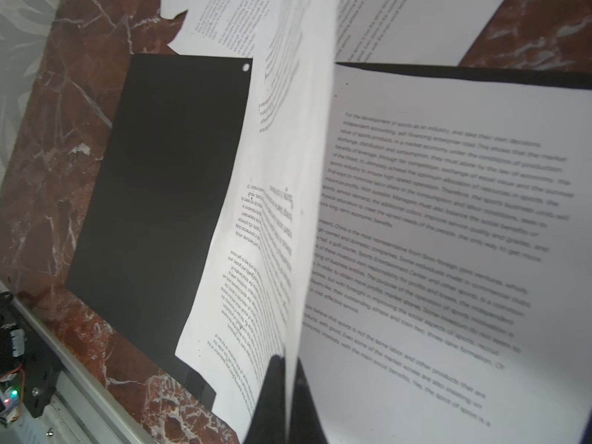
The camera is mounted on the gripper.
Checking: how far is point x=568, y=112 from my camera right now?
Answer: 16cm.
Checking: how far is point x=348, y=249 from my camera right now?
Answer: 19cm.
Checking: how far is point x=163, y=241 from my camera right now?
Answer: 26cm.
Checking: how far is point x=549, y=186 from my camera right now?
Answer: 16cm.
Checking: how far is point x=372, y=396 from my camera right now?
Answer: 18cm.
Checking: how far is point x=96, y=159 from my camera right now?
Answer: 33cm.
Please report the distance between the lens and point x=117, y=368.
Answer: 27cm.
